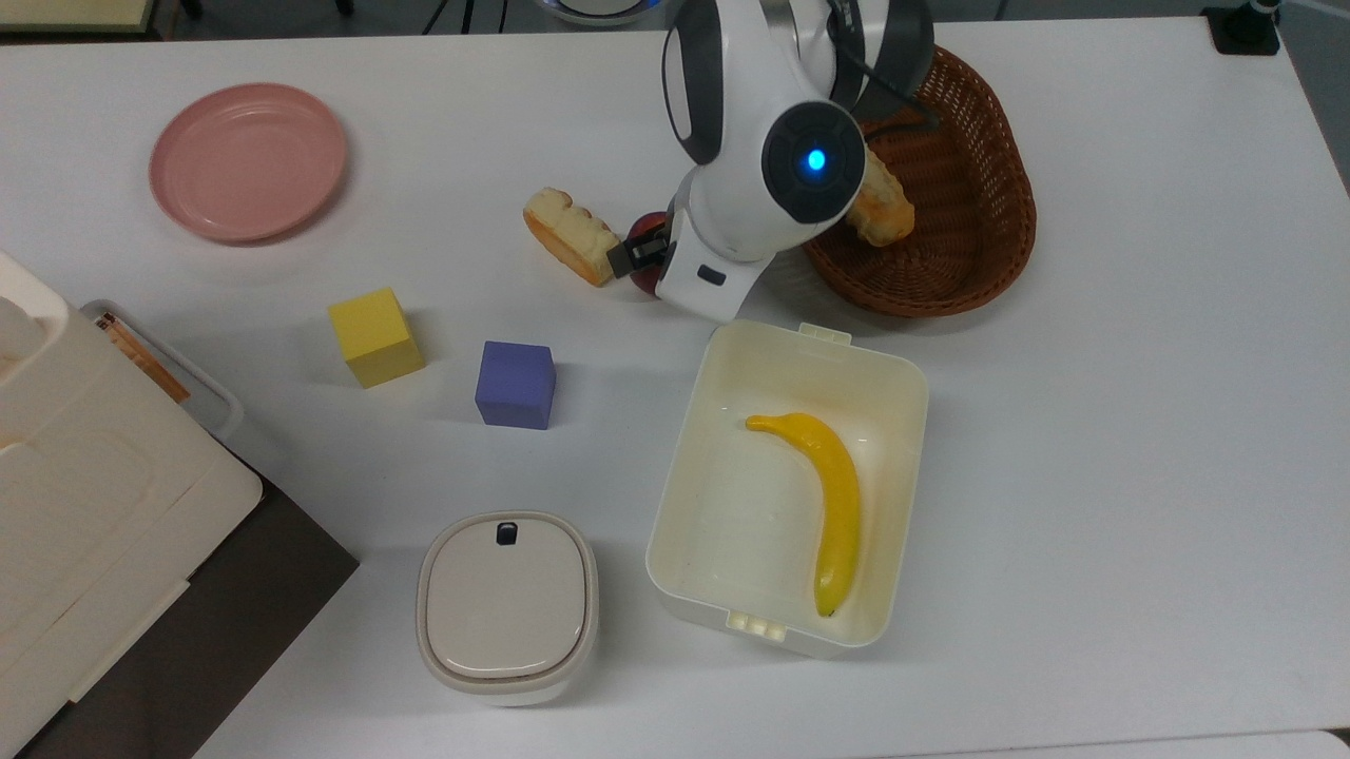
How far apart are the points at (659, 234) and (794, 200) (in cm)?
24.0
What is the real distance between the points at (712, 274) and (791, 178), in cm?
14.5
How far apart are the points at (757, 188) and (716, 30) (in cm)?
10.7
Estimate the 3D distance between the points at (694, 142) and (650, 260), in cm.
21.7
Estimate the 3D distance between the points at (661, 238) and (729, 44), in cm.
23.3
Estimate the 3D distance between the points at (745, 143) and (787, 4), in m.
0.101
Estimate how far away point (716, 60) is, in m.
0.591
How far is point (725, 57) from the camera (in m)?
0.589
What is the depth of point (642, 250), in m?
0.790
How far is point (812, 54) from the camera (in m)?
0.601
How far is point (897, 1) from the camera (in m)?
0.615
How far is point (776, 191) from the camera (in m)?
0.565
